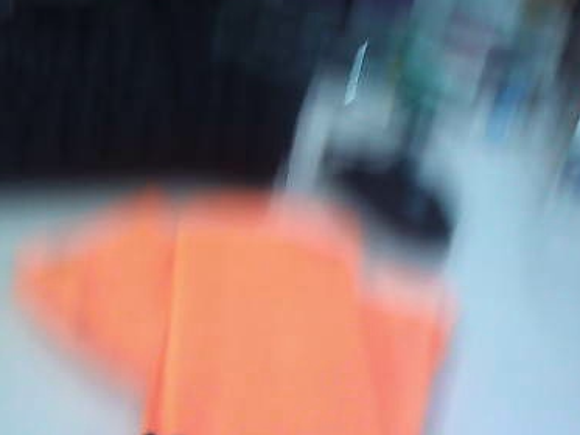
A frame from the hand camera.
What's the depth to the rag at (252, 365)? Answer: 329 mm
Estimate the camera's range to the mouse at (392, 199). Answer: 449 mm
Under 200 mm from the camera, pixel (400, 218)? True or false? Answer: False
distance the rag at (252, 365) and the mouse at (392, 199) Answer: 166 mm
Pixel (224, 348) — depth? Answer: 333 mm
